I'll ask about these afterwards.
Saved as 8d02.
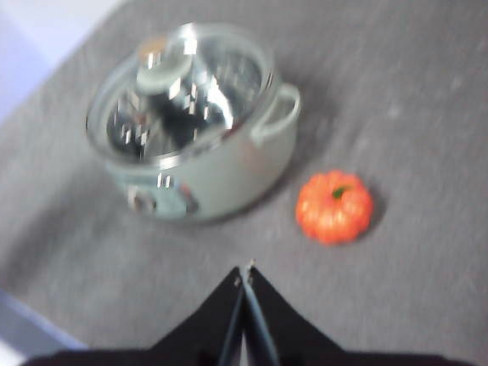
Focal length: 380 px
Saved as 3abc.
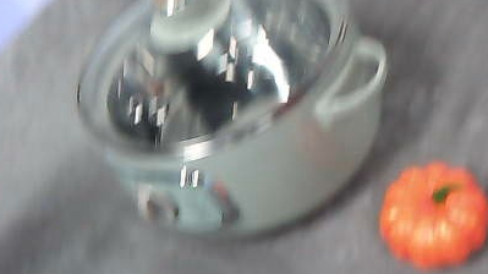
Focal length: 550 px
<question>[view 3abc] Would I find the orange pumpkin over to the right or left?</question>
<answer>right</answer>
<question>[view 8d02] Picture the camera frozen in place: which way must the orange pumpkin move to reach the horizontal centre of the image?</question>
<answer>left</answer>
